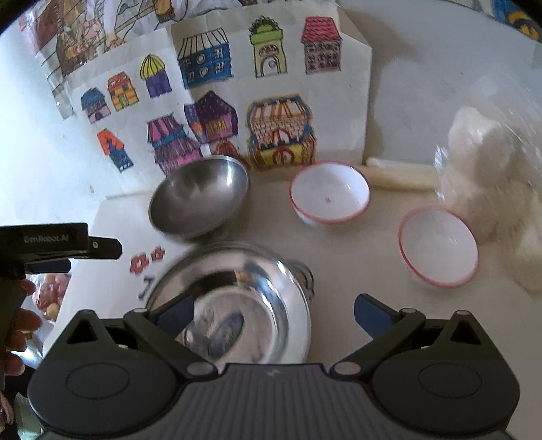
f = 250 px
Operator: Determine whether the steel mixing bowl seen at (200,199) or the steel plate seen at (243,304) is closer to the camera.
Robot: steel plate
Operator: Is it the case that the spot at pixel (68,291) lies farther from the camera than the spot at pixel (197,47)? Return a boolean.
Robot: True
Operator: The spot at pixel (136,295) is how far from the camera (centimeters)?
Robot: 26.8
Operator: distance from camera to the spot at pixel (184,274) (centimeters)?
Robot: 24.5
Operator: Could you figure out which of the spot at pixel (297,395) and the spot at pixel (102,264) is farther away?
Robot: spot at pixel (102,264)
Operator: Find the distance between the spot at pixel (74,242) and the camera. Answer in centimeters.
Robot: 13.8
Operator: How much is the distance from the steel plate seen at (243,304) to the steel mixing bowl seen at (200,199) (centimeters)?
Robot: 13.9
